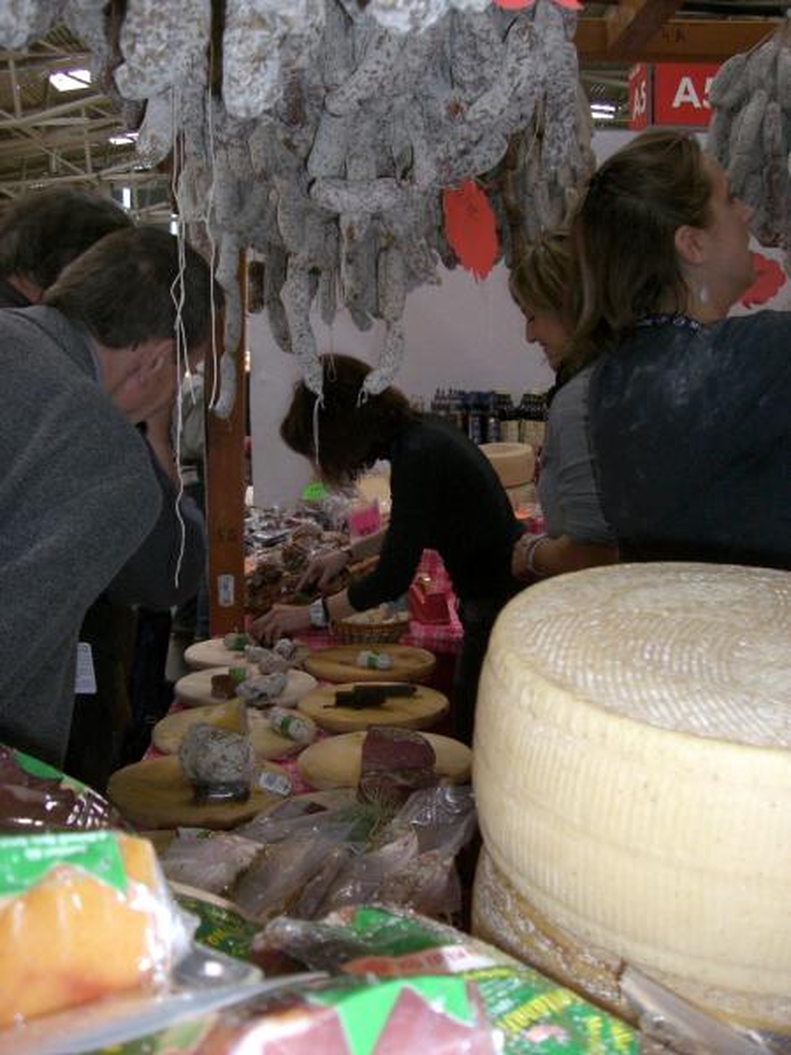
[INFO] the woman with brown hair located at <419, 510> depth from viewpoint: 4.10 m.
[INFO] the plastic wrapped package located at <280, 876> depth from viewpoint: 2.33 m.
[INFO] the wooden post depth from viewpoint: 4.01 m.
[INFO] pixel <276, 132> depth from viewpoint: 2.75 m.
